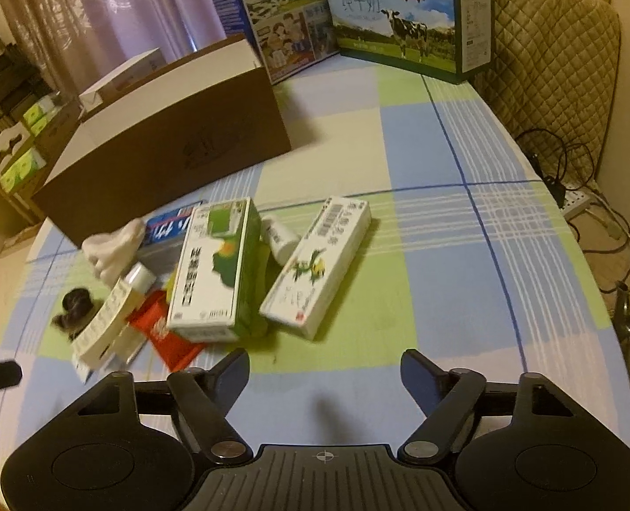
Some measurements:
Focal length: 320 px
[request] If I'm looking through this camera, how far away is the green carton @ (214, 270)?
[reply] 0.232 metres
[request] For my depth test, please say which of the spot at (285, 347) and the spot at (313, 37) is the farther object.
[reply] the spot at (313, 37)
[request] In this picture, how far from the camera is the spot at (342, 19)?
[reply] 0.497 metres
